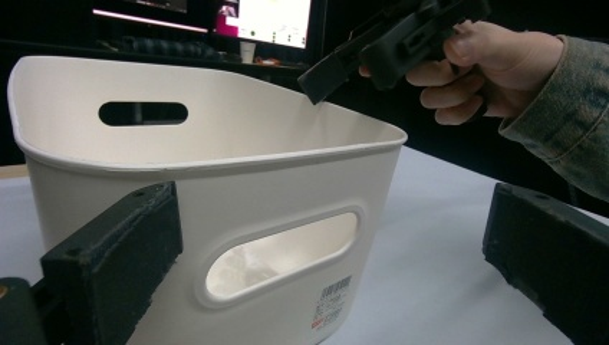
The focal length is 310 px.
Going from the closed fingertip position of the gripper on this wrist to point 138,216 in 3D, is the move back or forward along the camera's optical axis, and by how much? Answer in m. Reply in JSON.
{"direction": "back", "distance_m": 0.046}

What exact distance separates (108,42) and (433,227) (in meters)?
1.288

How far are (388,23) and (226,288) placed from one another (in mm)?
249

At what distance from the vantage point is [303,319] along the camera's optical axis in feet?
0.614

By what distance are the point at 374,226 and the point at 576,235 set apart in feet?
0.444

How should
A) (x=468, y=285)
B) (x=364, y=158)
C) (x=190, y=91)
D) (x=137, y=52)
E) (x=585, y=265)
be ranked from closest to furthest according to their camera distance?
1. (x=585, y=265)
2. (x=364, y=158)
3. (x=468, y=285)
4. (x=190, y=91)
5. (x=137, y=52)

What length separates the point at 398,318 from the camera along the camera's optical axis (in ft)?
0.823

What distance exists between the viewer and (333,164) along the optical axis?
14.2cm

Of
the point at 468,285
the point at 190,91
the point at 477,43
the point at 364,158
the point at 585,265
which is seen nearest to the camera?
the point at 585,265

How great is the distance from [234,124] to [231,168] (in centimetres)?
25.5

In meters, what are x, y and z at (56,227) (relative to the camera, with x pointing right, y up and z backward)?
(-0.081, -0.018, -0.101)

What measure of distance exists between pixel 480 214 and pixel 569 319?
1.464 feet

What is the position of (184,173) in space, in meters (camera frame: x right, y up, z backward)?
(-0.039, 0.000, -0.100)

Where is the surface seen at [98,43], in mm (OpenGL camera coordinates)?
(-739, 462, -1107)

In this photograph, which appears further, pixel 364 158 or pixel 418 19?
pixel 418 19

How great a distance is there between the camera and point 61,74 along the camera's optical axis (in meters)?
0.273

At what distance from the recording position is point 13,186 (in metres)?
0.371

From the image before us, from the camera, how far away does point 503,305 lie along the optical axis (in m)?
0.282

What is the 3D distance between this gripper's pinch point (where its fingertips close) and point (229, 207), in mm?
38

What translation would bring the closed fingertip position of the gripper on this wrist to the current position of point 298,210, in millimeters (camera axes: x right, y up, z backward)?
(-13, -10, -27)

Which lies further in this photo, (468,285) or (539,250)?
(468,285)

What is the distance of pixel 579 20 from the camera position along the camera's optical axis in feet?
3.389

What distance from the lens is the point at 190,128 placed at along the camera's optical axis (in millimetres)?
353

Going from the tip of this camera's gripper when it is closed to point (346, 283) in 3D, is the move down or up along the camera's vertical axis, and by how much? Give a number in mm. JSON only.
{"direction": "down", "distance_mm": 65}

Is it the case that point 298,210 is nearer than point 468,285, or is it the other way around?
point 298,210

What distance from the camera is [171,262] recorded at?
0.081m

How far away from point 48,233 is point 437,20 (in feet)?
0.686
